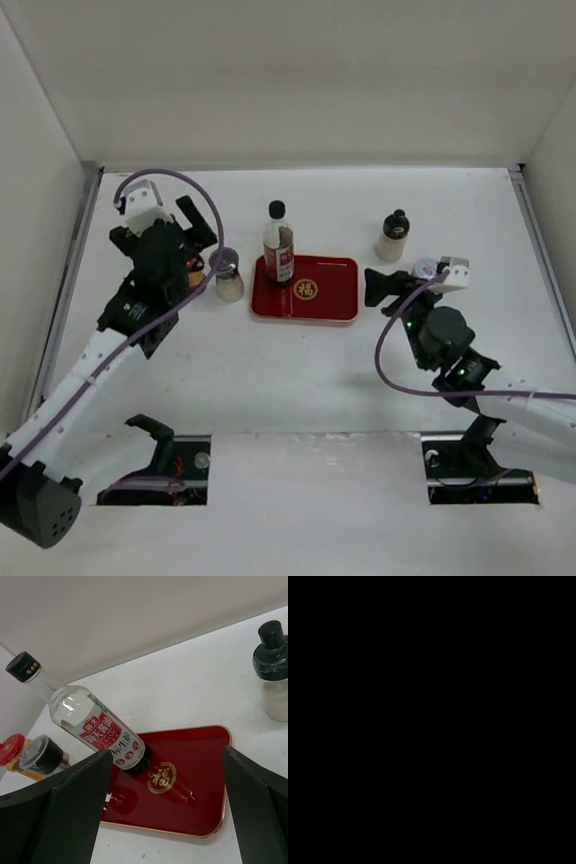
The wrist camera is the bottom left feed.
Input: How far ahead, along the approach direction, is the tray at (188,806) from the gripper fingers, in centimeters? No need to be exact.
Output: Approx. 4cm
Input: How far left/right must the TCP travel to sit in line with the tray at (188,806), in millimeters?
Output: Right by 26mm
